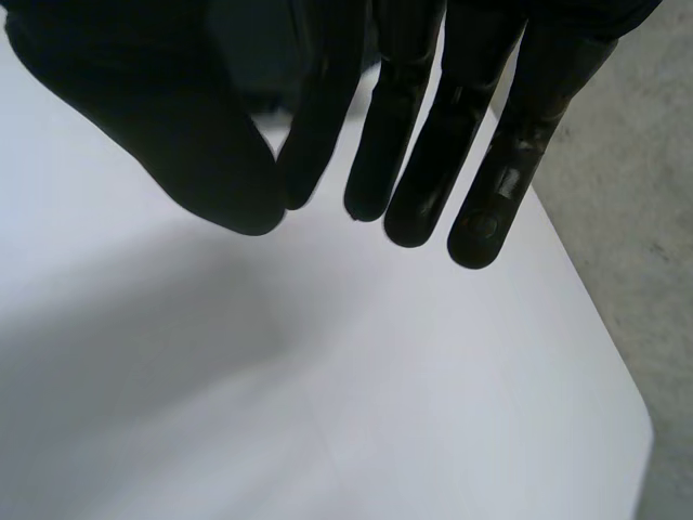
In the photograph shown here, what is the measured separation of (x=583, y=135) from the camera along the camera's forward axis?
604 mm

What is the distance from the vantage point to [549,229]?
24.95 inches

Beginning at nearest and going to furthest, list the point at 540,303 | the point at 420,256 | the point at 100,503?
1. the point at 100,503
2. the point at 420,256
3. the point at 540,303

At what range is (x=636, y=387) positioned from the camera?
0.624 meters

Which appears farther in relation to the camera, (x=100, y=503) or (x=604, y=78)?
(x=604, y=78)

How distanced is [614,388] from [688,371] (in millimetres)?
115

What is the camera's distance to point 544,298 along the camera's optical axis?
20.97 inches

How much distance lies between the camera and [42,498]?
0.583ft

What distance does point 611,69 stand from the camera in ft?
1.853

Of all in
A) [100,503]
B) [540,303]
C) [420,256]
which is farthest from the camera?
[540,303]

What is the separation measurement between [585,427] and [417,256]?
29.8 centimetres

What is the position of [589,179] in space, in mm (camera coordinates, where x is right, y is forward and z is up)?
(356, 611, 111)

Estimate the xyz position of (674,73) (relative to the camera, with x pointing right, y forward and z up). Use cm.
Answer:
(41.1, 52.5, 22.8)

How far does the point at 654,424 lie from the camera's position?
62.2cm

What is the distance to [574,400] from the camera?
18.85 inches

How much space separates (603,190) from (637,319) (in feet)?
0.633

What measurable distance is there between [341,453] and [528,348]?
27.8 centimetres

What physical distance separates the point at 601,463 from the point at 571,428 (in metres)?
0.067

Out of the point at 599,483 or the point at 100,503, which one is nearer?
the point at 100,503

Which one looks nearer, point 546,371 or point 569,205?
point 546,371

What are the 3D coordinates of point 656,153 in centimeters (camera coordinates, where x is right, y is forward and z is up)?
(41.1, 55.3, 13.5)

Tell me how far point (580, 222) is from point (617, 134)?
130mm

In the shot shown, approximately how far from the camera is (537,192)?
0.661 meters
